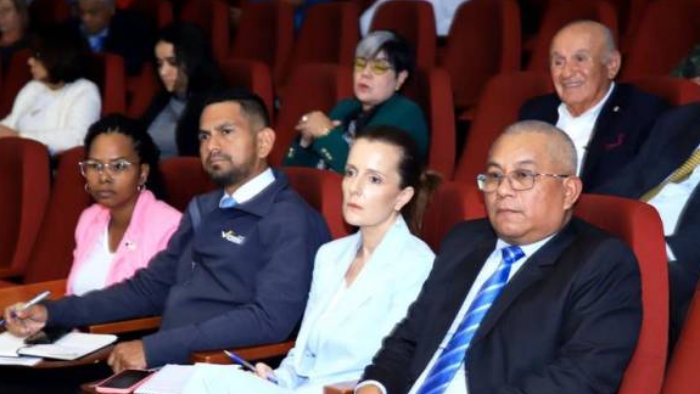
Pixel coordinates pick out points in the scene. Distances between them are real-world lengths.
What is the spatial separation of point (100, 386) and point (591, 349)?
1.12 meters

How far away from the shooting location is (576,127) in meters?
3.50

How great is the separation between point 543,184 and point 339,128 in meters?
1.53

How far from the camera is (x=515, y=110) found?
3743mm

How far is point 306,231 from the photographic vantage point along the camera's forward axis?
3.00 metres

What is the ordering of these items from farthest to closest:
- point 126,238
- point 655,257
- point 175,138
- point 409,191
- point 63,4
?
point 63,4, point 175,138, point 126,238, point 409,191, point 655,257

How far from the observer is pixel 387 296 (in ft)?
8.88

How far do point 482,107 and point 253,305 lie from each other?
1.11m

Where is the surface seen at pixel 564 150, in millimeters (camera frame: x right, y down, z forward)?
(395, -86, 2440)

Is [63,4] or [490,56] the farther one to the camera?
[63,4]

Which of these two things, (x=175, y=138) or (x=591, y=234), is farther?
(x=175, y=138)

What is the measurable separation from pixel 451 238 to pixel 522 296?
0.29 m

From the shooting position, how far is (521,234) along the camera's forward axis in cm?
241

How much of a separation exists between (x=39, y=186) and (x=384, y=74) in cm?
107

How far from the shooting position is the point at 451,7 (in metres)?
5.46

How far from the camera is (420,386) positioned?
2.45 meters

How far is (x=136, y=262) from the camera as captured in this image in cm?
348

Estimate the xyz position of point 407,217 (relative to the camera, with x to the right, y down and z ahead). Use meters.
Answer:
(0.13, 0.04, 2.89)

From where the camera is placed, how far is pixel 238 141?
3223 mm

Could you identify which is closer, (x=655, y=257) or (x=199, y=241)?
(x=655, y=257)

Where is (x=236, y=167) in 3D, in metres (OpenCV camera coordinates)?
(-0.27, -0.07, 3.19)

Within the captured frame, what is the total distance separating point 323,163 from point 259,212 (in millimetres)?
911

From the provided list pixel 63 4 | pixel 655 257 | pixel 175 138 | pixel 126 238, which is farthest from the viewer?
pixel 63 4
